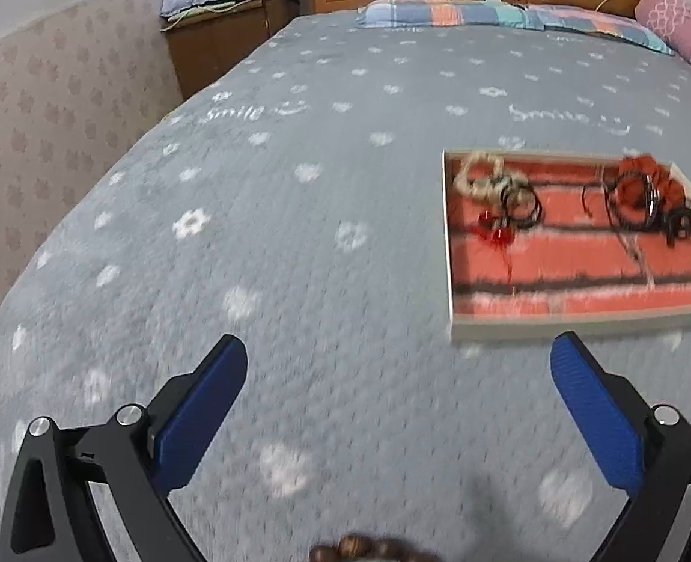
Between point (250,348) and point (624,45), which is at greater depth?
point (624,45)
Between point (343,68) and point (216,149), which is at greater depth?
point (343,68)
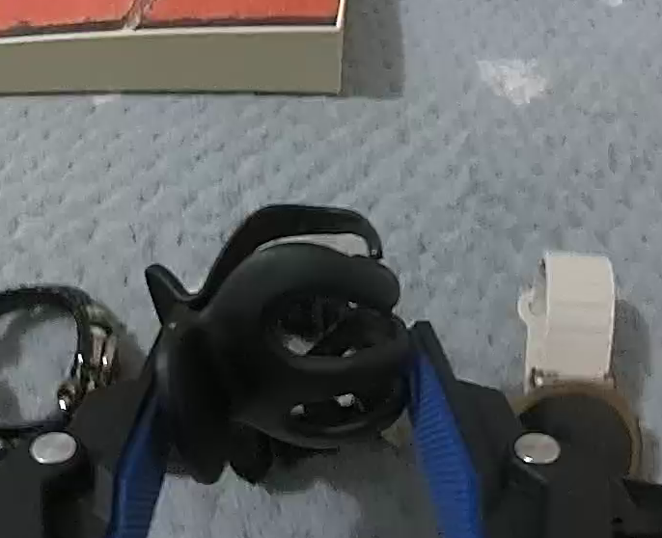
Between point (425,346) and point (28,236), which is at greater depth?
point (28,236)
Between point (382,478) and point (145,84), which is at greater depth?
point (145,84)
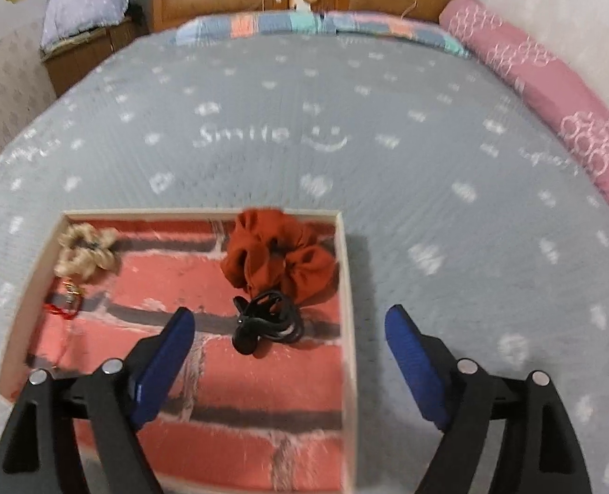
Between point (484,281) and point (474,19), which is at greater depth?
point (474,19)
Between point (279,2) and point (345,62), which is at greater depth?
point (279,2)
